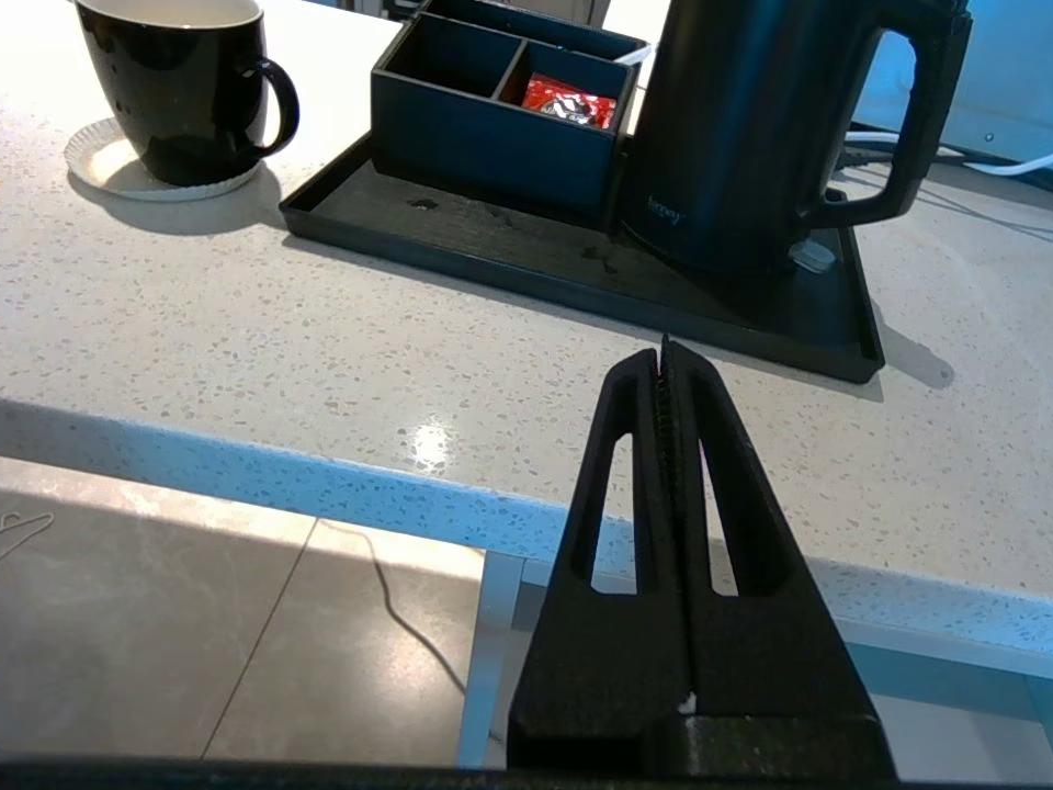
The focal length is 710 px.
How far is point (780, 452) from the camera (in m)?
0.338
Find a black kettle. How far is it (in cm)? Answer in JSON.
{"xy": [743, 132], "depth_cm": 40.6}
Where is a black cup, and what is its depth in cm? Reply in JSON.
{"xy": [179, 89], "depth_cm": 37.5}
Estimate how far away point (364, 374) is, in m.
0.310
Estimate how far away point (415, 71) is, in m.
0.496
